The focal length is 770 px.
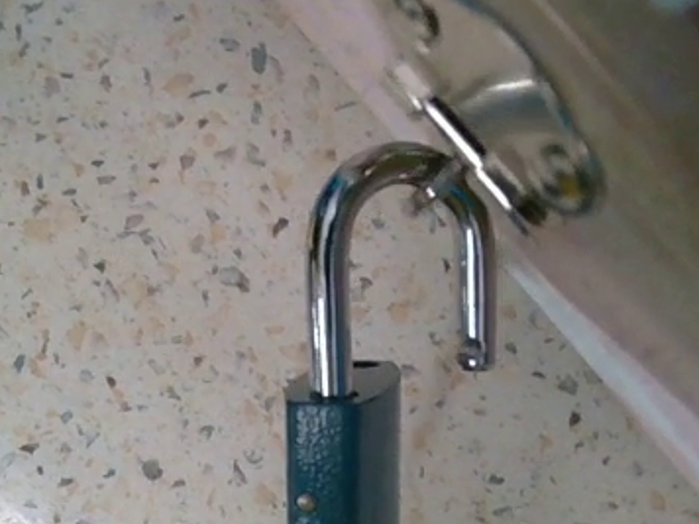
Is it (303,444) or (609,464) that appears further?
(609,464)

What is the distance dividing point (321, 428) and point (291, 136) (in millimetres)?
74

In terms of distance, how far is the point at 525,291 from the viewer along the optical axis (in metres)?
0.127

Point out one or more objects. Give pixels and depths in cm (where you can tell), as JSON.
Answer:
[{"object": "padlock", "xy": [344, 501], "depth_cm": 7.2}, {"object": "metal hasp", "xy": [495, 128]}]

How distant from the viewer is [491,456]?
12.8cm

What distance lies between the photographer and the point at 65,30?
14.1 centimetres

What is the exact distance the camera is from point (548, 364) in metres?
0.129

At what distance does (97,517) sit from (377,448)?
79mm

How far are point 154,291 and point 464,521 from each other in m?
0.067

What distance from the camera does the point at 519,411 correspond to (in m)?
0.129

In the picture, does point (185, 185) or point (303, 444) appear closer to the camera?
point (303, 444)

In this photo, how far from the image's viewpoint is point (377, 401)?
0.075 m

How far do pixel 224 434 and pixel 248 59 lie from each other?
0.215 ft

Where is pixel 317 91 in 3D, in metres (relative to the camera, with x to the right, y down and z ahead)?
(-0.006, -0.029, 0.136)

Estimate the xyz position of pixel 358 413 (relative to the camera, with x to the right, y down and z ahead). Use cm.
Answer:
(0.1, 1.4, 7.2)

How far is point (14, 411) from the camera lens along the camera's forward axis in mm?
135

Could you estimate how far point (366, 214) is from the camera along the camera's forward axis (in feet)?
0.439
